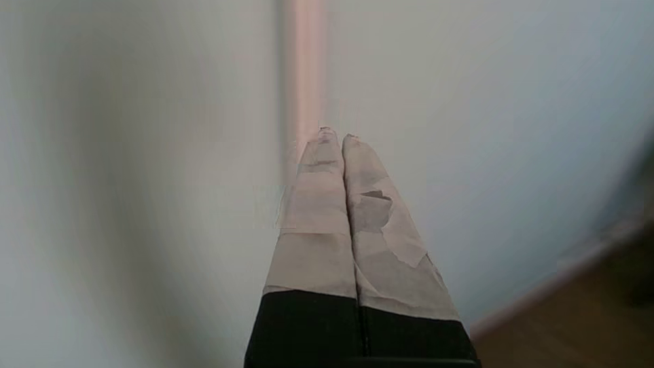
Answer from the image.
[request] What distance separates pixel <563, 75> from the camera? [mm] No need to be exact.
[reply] About 643mm
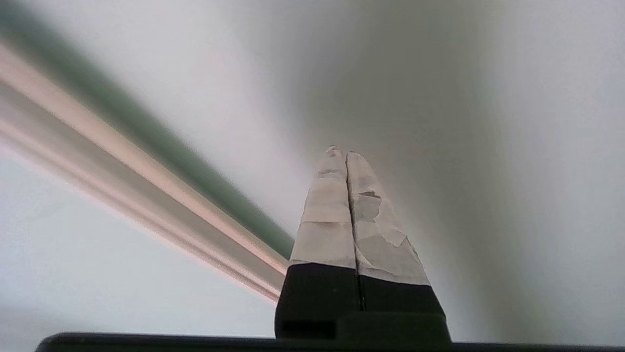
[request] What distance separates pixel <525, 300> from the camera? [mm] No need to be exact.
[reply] About 357mm
